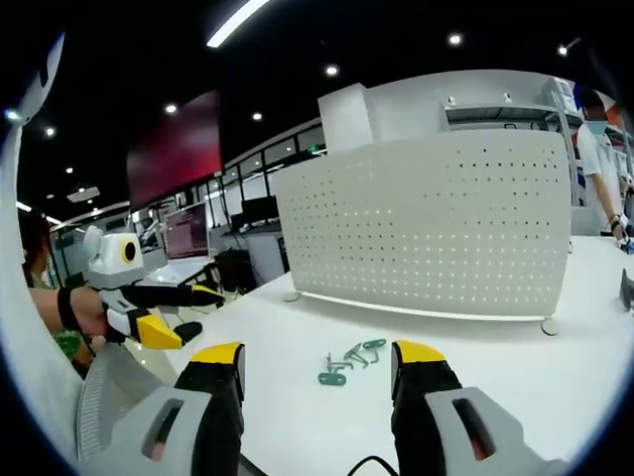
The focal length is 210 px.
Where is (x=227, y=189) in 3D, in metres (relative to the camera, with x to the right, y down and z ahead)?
(-2.421, -1.337, 5.315)

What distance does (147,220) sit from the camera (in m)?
3.928

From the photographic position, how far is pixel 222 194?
521.9 cm

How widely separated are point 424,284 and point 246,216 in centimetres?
285.9

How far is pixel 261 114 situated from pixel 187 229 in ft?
11.269

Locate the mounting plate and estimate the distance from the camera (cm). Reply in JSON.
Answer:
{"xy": [435, 233], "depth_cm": 36.2}

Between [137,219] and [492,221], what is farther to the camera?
[137,219]

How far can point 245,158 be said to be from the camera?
4.895 m

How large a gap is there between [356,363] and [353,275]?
22.6cm

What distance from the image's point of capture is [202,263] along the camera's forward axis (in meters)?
0.746

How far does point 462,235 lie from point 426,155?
0.161m

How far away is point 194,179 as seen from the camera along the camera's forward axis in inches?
25.87

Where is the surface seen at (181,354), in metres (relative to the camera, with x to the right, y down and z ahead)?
(-0.319, 0.271, 0.372)

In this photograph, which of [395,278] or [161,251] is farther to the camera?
[161,251]

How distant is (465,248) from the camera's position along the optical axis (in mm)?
330

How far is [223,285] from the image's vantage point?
2.851 m

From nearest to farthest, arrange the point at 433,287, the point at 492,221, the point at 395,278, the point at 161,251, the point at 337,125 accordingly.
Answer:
the point at 492,221, the point at 433,287, the point at 395,278, the point at 337,125, the point at 161,251

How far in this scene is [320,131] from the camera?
3.628 m
